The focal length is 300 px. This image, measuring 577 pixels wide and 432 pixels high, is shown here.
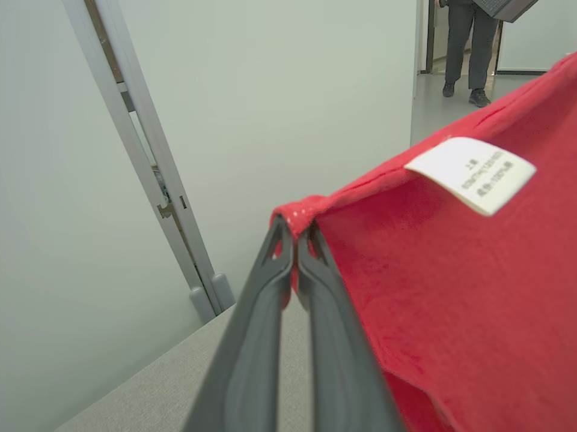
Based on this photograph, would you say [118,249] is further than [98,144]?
Yes

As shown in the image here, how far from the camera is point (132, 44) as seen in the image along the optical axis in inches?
20.48

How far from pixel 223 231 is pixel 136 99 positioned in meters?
0.383

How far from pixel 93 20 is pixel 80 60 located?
74mm

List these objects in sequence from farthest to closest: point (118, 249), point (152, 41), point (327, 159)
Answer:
1. point (327, 159)
2. point (118, 249)
3. point (152, 41)

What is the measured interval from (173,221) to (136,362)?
389mm

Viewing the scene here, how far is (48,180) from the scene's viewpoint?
50.9 cm

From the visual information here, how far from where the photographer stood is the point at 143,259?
67.8 cm

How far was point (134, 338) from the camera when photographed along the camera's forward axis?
0.727 meters

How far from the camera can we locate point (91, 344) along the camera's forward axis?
0.660m

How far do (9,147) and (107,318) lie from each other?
0.410 metres

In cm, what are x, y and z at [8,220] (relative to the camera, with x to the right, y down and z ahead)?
(-49.3, 0.8, 49.0)

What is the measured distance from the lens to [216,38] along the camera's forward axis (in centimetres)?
61.2

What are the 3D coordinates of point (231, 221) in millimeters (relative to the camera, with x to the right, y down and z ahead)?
(-156, 15, 805)

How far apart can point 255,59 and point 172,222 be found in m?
0.443

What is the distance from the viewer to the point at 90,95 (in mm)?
505

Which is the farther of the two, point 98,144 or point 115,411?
point 98,144

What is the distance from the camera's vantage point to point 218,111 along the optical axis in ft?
2.211

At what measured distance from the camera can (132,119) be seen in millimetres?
572

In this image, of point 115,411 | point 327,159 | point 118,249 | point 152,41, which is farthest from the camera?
point 327,159

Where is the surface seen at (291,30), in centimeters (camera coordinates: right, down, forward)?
(0.7, -47.5, 72.2)

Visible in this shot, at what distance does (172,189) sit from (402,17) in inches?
37.71

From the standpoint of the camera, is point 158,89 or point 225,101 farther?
point 225,101
